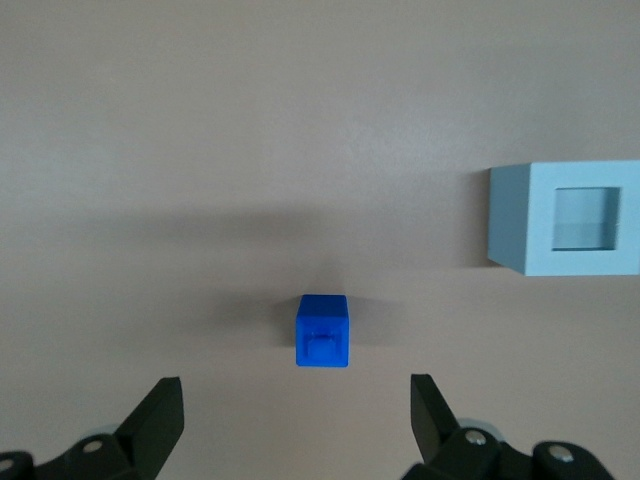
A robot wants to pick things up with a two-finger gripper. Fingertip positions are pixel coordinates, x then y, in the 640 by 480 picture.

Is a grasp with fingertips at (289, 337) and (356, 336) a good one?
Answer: Yes

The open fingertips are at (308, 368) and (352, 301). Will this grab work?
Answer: Yes

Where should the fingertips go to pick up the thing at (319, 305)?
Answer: [[287, 332], [358, 332]]

